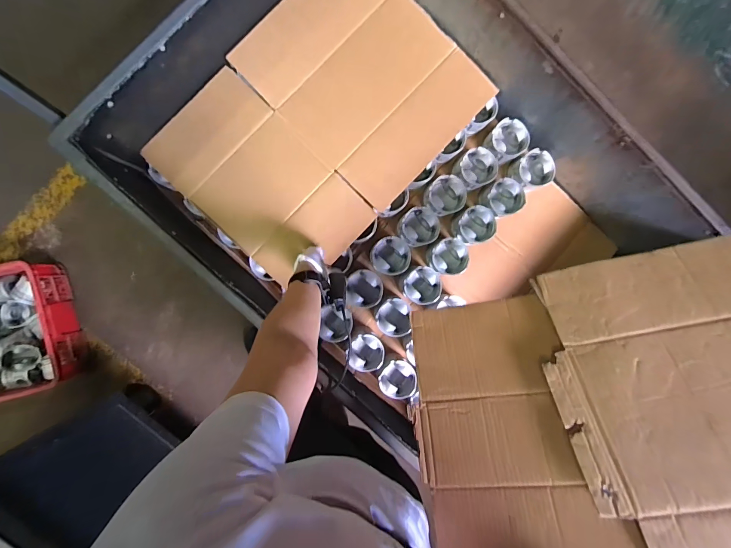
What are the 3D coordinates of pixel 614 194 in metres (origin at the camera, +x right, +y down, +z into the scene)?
(0.598, -0.191, 0.808)

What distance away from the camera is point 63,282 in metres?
1.16

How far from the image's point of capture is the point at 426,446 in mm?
514

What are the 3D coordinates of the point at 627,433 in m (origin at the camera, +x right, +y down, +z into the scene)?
(0.346, 0.211, 0.444)

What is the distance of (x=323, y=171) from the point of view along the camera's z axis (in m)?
0.85

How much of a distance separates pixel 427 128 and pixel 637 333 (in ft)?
2.06

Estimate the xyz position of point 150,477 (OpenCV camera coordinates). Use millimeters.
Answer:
(-142, 135, 222)

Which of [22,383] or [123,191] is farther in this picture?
[22,383]

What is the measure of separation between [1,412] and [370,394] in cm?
141.1

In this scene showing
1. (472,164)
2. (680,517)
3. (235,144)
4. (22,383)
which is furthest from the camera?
(22,383)

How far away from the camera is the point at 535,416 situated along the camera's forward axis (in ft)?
1.60

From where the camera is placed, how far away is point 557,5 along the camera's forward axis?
1.28 m

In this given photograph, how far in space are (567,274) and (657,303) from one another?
12.4 centimetres

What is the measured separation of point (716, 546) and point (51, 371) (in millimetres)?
1604

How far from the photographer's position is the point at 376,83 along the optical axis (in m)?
0.83

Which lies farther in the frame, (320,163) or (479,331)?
(320,163)

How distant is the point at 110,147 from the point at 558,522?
972 mm

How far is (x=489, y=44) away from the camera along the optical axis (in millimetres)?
727

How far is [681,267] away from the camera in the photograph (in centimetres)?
51.2

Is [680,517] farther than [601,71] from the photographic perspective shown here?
No

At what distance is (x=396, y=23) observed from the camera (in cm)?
78.3

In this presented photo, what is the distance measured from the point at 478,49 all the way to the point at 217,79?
0.59m

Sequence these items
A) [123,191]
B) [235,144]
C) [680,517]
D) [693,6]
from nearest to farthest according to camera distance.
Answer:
[680,517] < [123,191] < [235,144] < [693,6]
